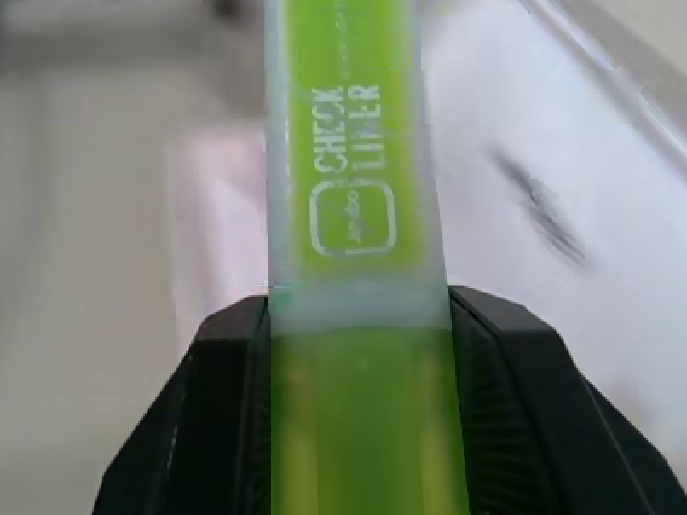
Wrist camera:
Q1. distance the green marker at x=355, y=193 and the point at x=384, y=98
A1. 1.7 cm

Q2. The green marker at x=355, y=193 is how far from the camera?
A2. 9.5 cm

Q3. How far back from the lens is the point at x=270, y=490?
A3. 8.3 cm

